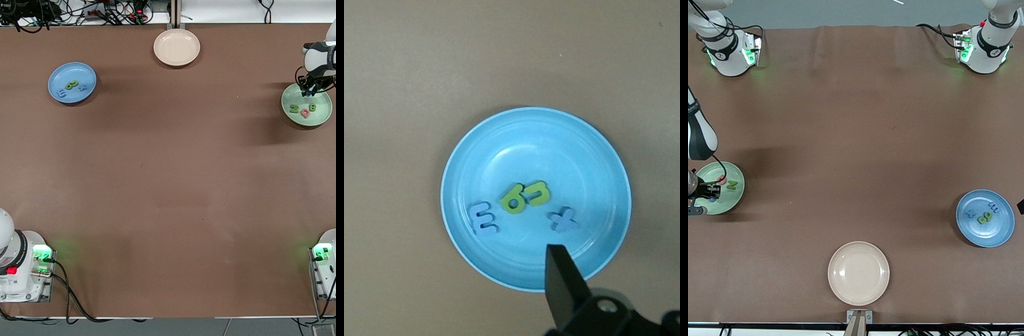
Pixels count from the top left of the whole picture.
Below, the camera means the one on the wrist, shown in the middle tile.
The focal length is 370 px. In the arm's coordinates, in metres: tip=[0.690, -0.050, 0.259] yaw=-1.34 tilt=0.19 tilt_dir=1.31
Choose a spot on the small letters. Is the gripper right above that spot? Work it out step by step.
Small letters: pixel (524, 195)
Where the gripper would land: (489, 179)
Gap right in the picture ≈ 0.039 m
Gap up in the picture ≈ -0.017 m
Picture right, in the arm's axes = (cos(yaw), sin(yaw)) = (cos(-1.34), sin(-1.34)) = (0.229, -0.973)
Picture up, in the arm's axes = (-sin(yaw), cos(yaw)) = (0.973, 0.229)
Move = gap right × picture right + gap up × picture up = 0.039 × (0.229, -0.973) + (-0.017) × (0.973, 0.229) = (-0.008, -0.042) m
New position = tip + move = (0.690, -0.050) + (-0.008, -0.042) = (0.682, -0.092) m
Distance to move = √((-0.008)² + (-0.042)²) = 0.043 m
Lined up (within 0.02 m)? 0.043 ≥ 0.02, so no
